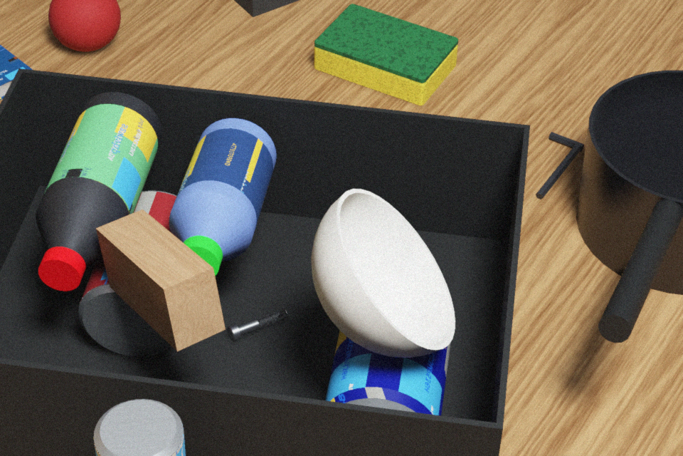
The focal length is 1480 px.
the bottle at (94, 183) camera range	104.6 cm.
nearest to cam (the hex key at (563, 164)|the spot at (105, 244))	The spot at (105, 244).
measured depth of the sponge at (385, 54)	132.9 cm.
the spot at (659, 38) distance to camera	141.3 cm.
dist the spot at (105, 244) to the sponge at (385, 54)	41.2 cm.
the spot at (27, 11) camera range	142.1 cm.
